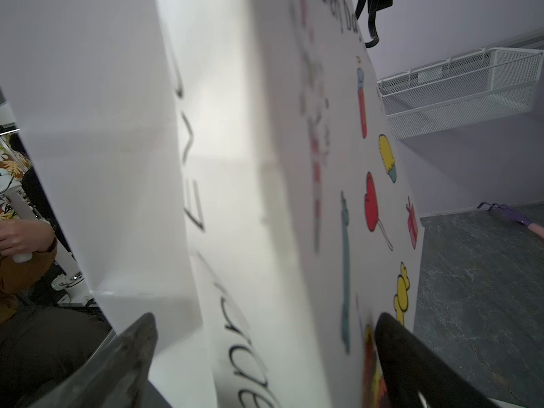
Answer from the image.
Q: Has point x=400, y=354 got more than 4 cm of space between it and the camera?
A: Yep.
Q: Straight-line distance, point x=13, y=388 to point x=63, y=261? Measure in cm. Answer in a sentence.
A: The distance is about 34.6 cm.
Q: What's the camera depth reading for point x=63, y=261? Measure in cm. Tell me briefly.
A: 80.3 cm from the camera.
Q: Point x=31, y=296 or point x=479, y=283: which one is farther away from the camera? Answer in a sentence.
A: Point x=31, y=296 sits farther back.
